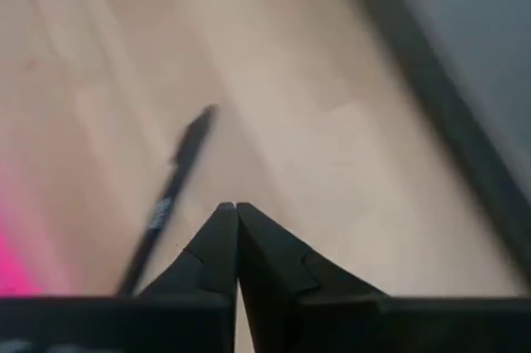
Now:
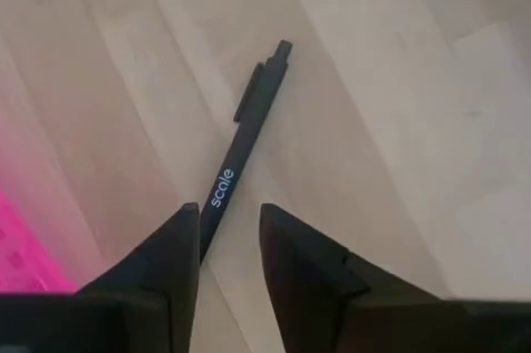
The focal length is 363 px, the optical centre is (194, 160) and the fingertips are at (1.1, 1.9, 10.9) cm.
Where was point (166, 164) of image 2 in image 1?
[117, 193]
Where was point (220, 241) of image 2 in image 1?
[156, 255]
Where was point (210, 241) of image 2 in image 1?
[146, 258]
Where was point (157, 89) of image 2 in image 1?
[112, 136]
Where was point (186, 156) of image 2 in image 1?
[133, 188]
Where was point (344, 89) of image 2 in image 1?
[251, 142]
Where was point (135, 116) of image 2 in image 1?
[94, 156]
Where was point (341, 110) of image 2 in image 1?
[249, 157]
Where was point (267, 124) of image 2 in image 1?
[194, 165]
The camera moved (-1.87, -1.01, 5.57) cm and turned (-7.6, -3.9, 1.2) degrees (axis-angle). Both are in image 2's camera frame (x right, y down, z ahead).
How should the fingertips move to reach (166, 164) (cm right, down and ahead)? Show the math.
Same point in image 1: (117, 193)
Lens distortion: small
With the camera's turn undone = (117, 193) rotated by (7.6, 3.9, -1.2) degrees = (143, 146)
Parallax in x = 143 - 166 = -23 px
Pixels from centre = 143 - 194 = -51 px
Depth = (focal length × move right - pixels from centre × move ahead) / parallax = (363 × (-1.87) - (-51) × 5.57) / (-23) = (-678.81 - (-284.07)) / (-23) = -394.74 / (-23) = 17.2 cm
Right of the camera = (x - centre x) × depth / focal length = (166 - 194) × 17.2 / 363 = -1.3 cm
Down from the camera = (y - centre y) × depth / focal length = (164 - 160) × 17.2 / 363 = 0.2 cm
From the fingertips = (right, down, depth) - fingertips = (-1.3, 0.2, 17.2) - (1.1, 1.9, 10.9) = (-2.4, -1.7, 6.3) cm
Would closing now pinch that exact spot? no
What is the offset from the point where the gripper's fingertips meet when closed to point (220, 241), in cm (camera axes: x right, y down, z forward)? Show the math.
Same point in image 1: (156, 255)
Lens distortion: small
With the camera's turn undone = (156, 255) rotated by (7.6, 3.9, -1.2) degrees = (183, 205)
Parallax in x = 183 - 220 = -37 px
Pixels from centre = 183 - 194 = -11 px
Depth = (focal length × move right - pixels from centre × move ahead) / parallax = (363 × (-1.87) - (-11) × 5.57) / (-37) = (-678.81 - (-61.27)) / (-37) = -617.54 / (-37) = 16.7 cm
Right of the camera = (x - centre x) × depth / focal length = (220 - 194) × 16.7 / 363 = 1.2 cm
Down from the camera = (y - centre y) × depth / focal length = (241 - 160) × 16.7 / 363 = 3.7 cm
From the fingertips = (right, down, depth) - fingertips = (1.2, 3.7, 16.7) - (1.1, 1.9, 10.9) = (0.1, 1.8, 5.8) cm
Would closing now pinch that exact spot? no
